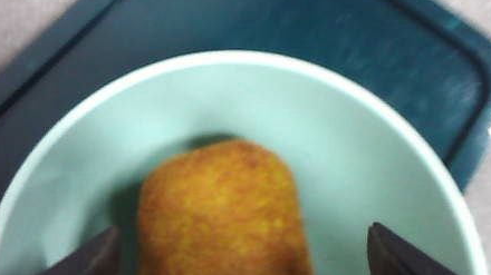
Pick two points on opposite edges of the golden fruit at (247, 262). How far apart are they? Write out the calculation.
Physical size ≈ 5.0 cm
Edge pixels: (138, 262), (310, 262)
Size in the image = 310 - 138 = 172 px
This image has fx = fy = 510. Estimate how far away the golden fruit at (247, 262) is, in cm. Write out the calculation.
Distance from the camera = focal length * physical size / size in the image = 510 * 5.0 / 172 = 14.8 cm
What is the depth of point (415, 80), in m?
0.212
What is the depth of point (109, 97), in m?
0.136
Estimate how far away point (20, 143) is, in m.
0.183
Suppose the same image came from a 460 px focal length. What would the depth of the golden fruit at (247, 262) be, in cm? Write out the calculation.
Distance from the camera = focal length * physical size / size in the image = 460 * 5.0 / 172 = 13.4 cm
